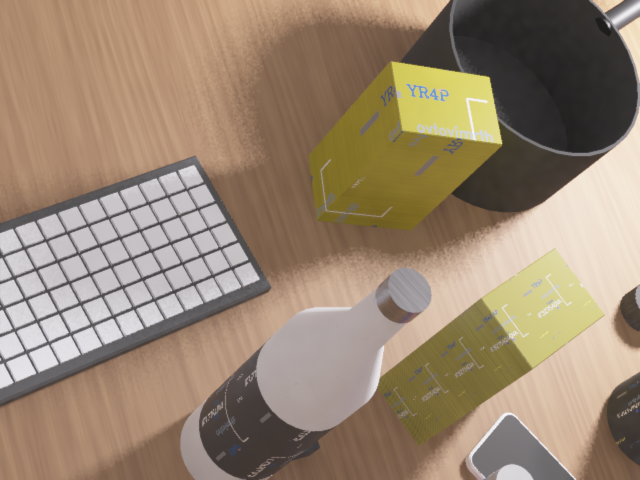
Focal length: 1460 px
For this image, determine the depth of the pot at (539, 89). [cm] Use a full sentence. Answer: From the viewpoint of this photo, the pot at (539, 89) is 144.4cm away.
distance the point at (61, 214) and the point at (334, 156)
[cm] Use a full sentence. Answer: The point at (334, 156) lies at a distance from the point at (61, 214) of about 24.2cm.
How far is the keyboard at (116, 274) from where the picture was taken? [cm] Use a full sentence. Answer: The photo places the keyboard at (116, 274) at a depth of 113.8cm.
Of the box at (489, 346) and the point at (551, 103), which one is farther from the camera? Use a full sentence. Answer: Of the point at (551, 103) and the box at (489, 346), the one with the larger depth is the point at (551, 103).
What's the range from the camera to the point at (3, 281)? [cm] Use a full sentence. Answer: In this image, the depth of the point at (3, 281) is roughly 109.5cm.
